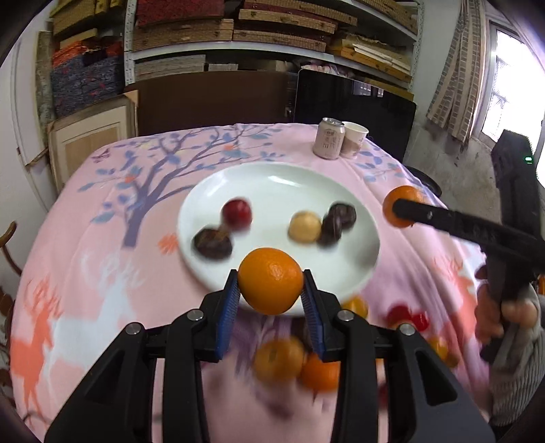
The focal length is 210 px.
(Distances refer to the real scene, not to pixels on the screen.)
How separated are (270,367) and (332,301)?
9.7 centimetres

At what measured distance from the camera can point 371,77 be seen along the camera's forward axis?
107.3cm

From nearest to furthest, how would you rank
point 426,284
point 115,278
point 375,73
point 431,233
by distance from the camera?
1. point 115,278
2. point 426,284
3. point 431,233
4. point 375,73

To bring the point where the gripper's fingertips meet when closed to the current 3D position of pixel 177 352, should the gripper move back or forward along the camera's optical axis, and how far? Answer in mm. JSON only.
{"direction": "back", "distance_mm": 76}

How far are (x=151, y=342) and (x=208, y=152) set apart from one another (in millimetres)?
426

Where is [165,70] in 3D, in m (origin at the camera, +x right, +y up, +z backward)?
(-0.555, 0.819, -0.786)

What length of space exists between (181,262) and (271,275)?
6.31 inches

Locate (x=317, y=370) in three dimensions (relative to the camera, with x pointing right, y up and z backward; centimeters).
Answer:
(3.8, -11.4, -13.1)

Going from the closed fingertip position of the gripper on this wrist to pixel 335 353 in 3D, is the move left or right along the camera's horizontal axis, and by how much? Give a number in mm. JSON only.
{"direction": "right", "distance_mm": 24}

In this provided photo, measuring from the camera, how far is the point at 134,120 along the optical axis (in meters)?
0.82

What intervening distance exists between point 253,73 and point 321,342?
1194 mm

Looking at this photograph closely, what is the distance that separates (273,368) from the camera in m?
0.14

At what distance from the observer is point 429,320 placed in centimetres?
17.3

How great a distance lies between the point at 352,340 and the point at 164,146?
0.52 metres

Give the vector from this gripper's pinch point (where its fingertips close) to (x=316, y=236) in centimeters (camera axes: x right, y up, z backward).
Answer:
(5.8, 2.0, -11.9)

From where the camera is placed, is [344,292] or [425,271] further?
[425,271]

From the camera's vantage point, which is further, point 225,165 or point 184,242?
point 225,165

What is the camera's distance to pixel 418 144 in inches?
50.03

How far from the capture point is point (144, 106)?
822 millimetres

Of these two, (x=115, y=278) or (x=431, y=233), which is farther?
(x=431, y=233)

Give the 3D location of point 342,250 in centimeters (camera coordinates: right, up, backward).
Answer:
(9.4, -3.4, -25.7)

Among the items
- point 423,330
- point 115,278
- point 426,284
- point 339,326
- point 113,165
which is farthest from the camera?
point 113,165

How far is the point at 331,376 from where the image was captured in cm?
12.6

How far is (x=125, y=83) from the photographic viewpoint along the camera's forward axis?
0.73 meters

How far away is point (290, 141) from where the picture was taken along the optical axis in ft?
1.68

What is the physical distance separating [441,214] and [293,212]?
8.08 inches

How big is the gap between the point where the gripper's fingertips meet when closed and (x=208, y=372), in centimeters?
11.3
